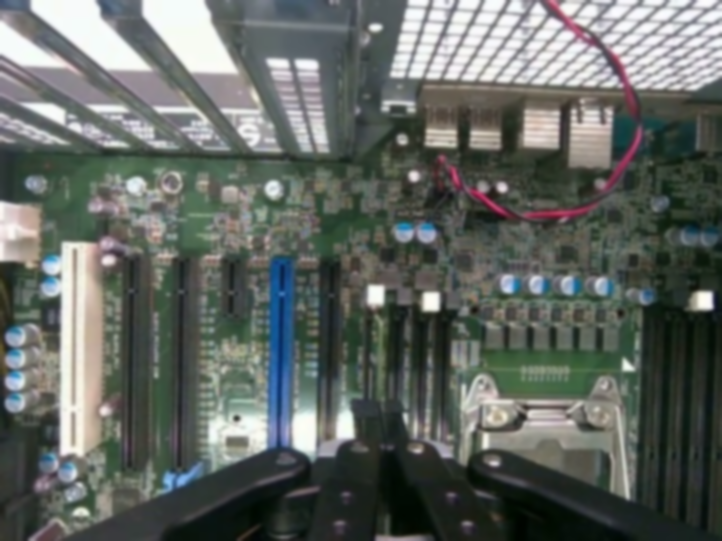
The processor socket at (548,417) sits 0.192m from the camera.
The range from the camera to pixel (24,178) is 0.187m.
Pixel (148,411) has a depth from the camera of 0.190m.
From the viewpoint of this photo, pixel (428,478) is 0.092m away.
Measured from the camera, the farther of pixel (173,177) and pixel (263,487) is pixel (173,177).
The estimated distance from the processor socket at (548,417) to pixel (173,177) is 0.192m.
